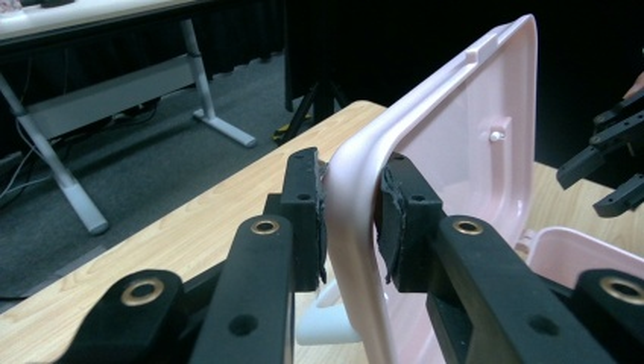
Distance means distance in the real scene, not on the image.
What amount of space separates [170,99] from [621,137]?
223.2cm

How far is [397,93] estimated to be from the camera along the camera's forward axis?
126.5cm

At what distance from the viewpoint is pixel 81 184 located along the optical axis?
1.494 meters

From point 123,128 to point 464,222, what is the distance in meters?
2.133

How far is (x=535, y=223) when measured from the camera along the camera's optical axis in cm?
43.7

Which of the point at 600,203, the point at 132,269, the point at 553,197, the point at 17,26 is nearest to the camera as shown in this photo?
the point at 600,203

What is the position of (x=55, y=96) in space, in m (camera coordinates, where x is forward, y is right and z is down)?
(1.465, -1.196, -0.387)

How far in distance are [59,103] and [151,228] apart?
1329 millimetres

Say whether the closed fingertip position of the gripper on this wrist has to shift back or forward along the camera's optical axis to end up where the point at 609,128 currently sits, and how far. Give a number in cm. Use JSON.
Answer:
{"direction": "forward", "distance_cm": 18.0}

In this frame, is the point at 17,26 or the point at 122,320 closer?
the point at 122,320

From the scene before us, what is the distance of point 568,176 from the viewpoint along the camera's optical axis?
11.91 inches

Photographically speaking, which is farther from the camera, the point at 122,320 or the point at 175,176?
the point at 175,176

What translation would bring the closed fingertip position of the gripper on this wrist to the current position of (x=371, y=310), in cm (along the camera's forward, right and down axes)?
(0.1, 0.8, 3.7)

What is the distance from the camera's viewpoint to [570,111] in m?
0.870

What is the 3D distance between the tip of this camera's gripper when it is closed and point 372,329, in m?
0.049

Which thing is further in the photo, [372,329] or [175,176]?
[175,176]

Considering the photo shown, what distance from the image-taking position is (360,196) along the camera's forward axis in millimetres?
99

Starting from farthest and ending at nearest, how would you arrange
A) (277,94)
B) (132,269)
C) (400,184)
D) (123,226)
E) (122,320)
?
(277,94) → (123,226) → (132,269) → (400,184) → (122,320)

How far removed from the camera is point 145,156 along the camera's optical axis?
5.397 feet

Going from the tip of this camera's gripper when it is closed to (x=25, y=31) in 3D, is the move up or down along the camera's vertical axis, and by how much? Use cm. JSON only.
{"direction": "up", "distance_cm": 39.0}

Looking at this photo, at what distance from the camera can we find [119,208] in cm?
138.0

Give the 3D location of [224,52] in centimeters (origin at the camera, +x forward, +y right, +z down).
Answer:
(217.3, -64.9, -86.1)

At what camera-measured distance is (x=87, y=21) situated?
0.886m

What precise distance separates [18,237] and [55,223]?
0.118 meters

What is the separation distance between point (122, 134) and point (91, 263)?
1.667m

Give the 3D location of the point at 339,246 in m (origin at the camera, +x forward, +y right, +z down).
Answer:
(0.105, 0.005, 0.020)

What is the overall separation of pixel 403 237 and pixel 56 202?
1.759 meters
